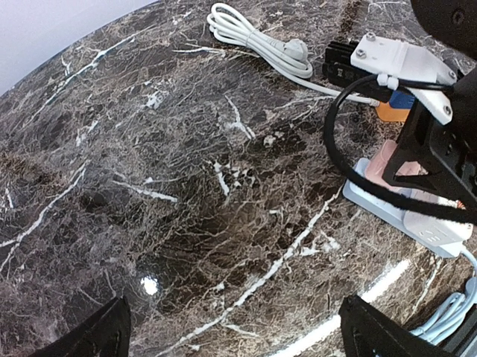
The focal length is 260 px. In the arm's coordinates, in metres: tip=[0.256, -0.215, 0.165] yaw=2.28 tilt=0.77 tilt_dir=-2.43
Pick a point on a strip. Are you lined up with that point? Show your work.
Strip: pixel (390, 213)
Spot straight below the gripper: (238, 287)
Error right in the image ≈ 0.161 m
Error up in the image ≈ 0.063 m
Image right, in the arm's axes = (cos(yaw), sin(yaw)) = (cos(2.28), sin(2.28)) = (-0.651, 0.759)
Image up, in the arm's axes = (-sin(yaw), cos(yaw)) = (-0.759, -0.651)
Move = error right × image right + error up × image up = 0.161 × (-0.651, 0.759) + 0.063 × (-0.759, -0.651) = (-0.153, 0.081) m
Target = tip + move = (0.256, -0.215) + (-0.153, 0.081) = (0.103, -0.134) m
Length of the move = √((-0.153)² + 0.081²) = 0.173 m
Lined up (within 0.02 m)? 0.173 ≥ 0.02, so no
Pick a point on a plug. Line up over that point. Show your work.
Plug: pixel (387, 159)
Spot straight below the gripper: (238, 287)
Error right in the image ≈ 0.135 m
Error up in the image ≈ 0.104 m
Image right, in the arm's axes = (cos(yaw), sin(yaw)) = (cos(2.28), sin(2.28)) = (-0.651, 0.759)
Image up, in the arm's axes = (-sin(yaw), cos(yaw)) = (-0.759, -0.651)
Move = error right × image right + error up × image up = 0.135 × (-0.651, 0.759) + 0.104 × (-0.759, -0.651) = (-0.167, 0.035) m
Target = tip + move = (0.256, -0.215) + (-0.167, 0.035) = (0.089, -0.180) m
Length of the move = √((-0.167)² + 0.035²) = 0.171 m
Already lined up (within 0.02 m)? 0.171 ≥ 0.02, so no
